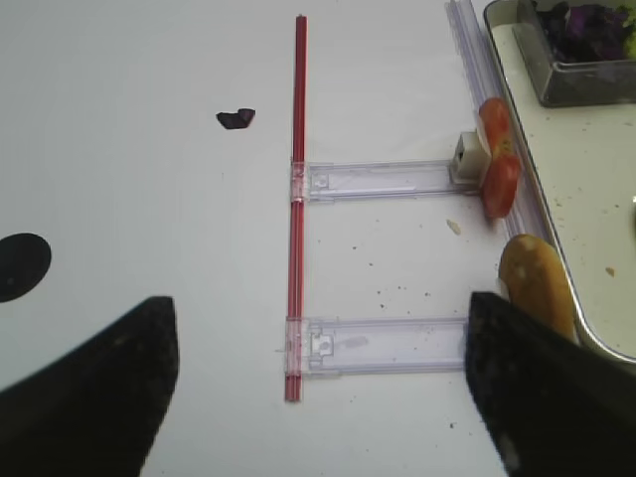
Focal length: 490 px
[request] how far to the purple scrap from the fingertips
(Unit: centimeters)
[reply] The gap is 36.6 cm.
